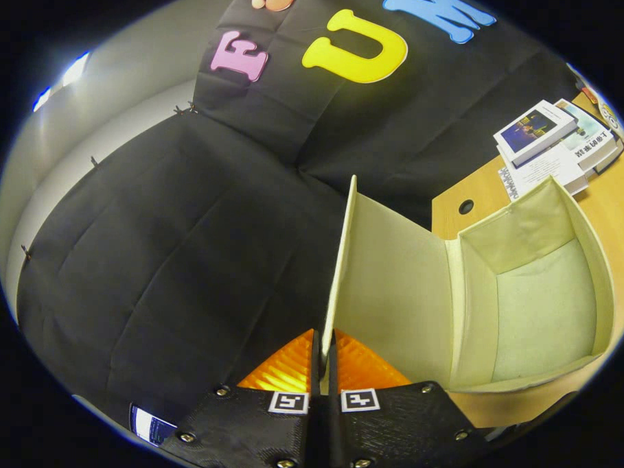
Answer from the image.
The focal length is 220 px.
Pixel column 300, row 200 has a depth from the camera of 862 mm.
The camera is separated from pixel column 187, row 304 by 540 mm.
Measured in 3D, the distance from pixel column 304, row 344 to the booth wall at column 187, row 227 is 662 mm.
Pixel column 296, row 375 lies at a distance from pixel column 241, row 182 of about 811 mm.
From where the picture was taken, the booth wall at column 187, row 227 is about 641 mm away.
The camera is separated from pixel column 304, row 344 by 117 mm.
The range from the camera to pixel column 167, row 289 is 532 mm.
